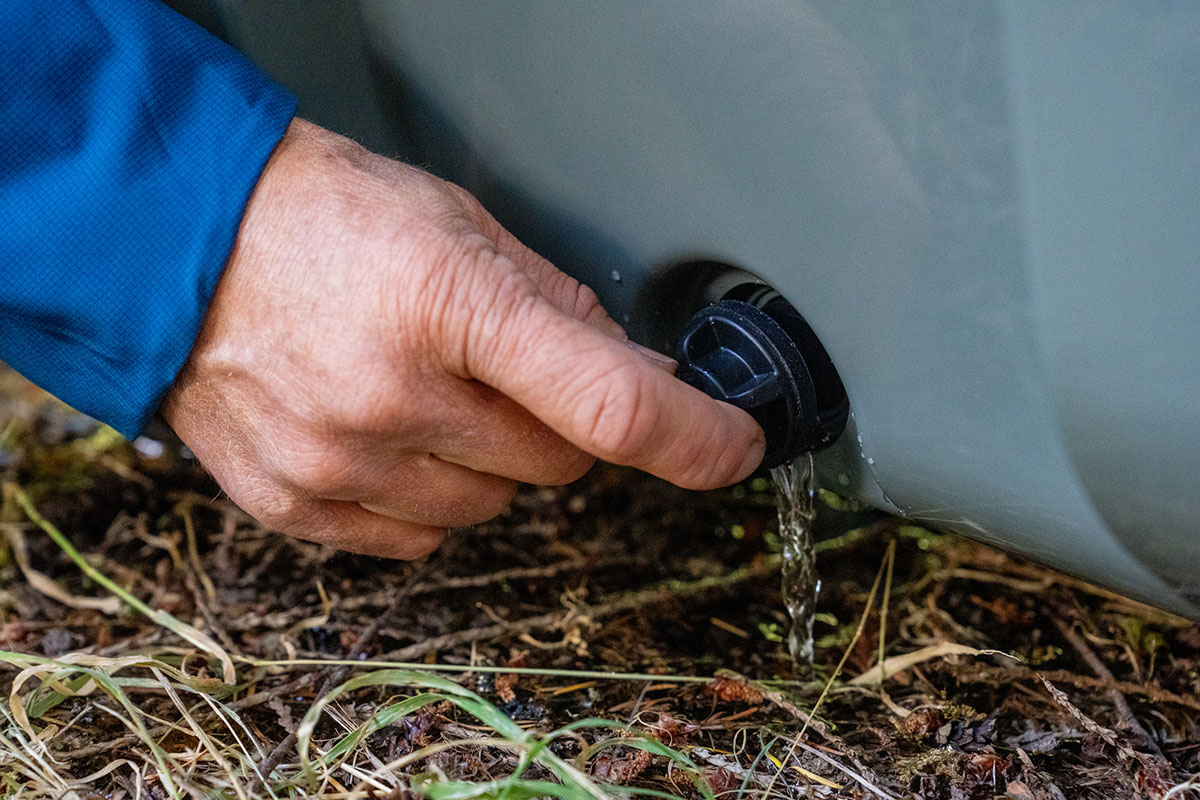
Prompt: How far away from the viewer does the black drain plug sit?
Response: Approx. 30.6 centimetres

